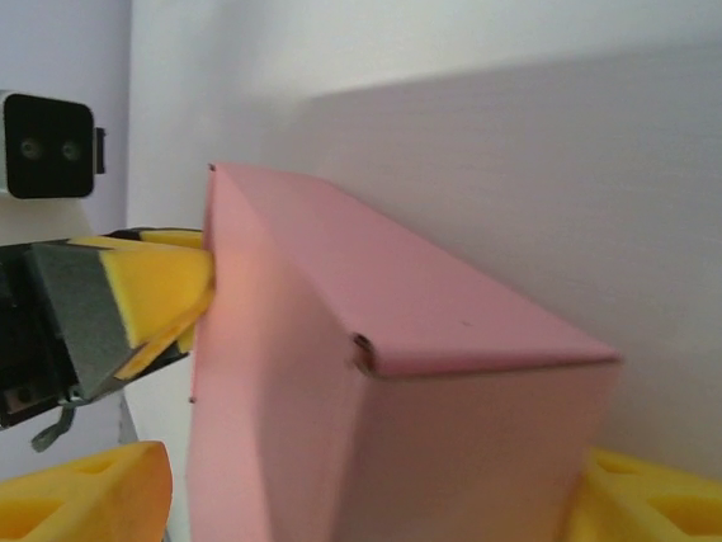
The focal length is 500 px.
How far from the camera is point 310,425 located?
75 millimetres

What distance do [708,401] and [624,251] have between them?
28 mm

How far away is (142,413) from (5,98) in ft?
1.55

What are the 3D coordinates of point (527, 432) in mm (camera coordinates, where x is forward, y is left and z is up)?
(70, -24, -23)

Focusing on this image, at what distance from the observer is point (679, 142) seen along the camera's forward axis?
8.3 cm

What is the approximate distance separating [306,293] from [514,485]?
0.04m

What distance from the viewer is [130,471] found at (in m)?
0.08

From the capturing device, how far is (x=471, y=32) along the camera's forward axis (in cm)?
12.3

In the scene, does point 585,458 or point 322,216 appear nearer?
point 585,458

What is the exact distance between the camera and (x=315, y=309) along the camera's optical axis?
2.95 inches

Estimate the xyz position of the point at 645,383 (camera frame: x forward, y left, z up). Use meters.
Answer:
(0.088, -0.051, -0.020)

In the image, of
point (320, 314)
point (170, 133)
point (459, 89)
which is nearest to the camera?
point (320, 314)

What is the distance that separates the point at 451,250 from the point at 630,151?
50mm

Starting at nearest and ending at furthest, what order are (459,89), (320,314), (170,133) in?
(320,314), (459,89), (170,133)

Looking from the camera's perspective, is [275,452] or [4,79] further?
[4,79]

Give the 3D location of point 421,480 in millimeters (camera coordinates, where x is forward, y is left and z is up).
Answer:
(68, -8, -29)

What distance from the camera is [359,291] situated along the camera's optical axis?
79mm

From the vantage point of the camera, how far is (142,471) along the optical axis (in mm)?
80

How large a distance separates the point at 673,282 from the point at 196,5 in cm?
36.1

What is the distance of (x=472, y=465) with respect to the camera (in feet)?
0.23

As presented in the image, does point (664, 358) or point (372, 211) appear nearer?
point (664, 358)

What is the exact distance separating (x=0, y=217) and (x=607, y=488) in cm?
24.3

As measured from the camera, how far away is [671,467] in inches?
3.33
